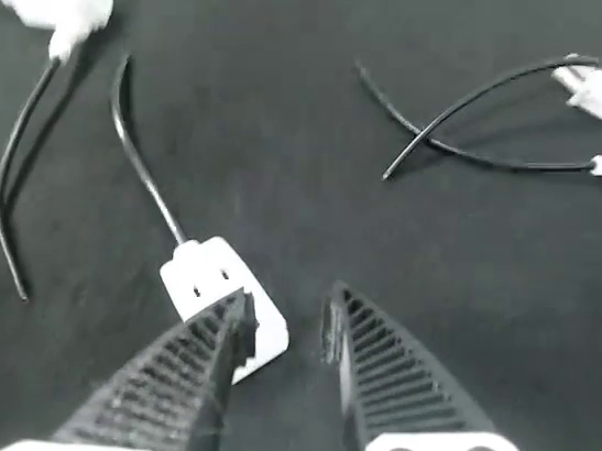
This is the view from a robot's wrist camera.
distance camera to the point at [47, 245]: 20.1 centimeters
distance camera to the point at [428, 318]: 18.8 centimeters
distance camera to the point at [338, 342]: 11.2 centimeters
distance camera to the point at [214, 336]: 10.4 centimeters
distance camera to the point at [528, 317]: 18.9 centimeters
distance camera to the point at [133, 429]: 8.2 centimeters
